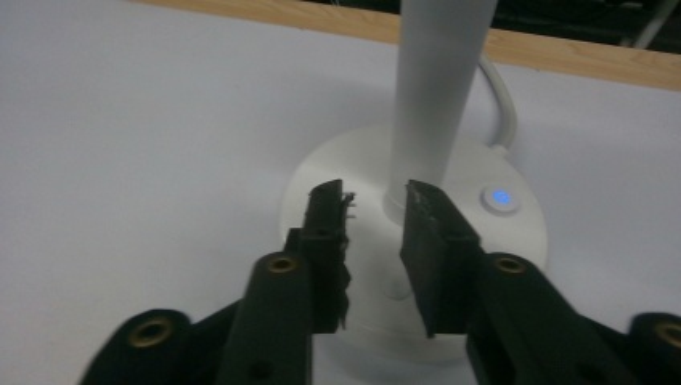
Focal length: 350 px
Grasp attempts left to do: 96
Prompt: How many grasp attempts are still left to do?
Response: 96 grasp attempts

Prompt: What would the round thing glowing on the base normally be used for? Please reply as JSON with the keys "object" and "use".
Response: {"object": "button", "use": "switching a device on or off or changing its setting"}

Prompt: Which of these two is further from the camera: the point at <320, 45>, the point at <153, 198>?
Response: The point at <320, 45> is the farther one.

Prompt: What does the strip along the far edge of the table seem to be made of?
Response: It seems to be made of light-coloured wood.

Prompt: Given 3 cm, is the point at <498, 307> nearer the camera than that?
Response: No.

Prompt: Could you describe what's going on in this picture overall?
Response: A black two-fingered gripper reaches in from the bottom of the view toward a white device with a round base and an upright post. The device sits on a pale tabletop, with a blue light on its base and a cord running out behind it. Beyond the table's wooden edge, the background is dark.

Prompt: Which is nearest the camera out of the blue-lit button at <500, 198> and the stem at <434, 97>?
Response: The stem is nearer the lens.

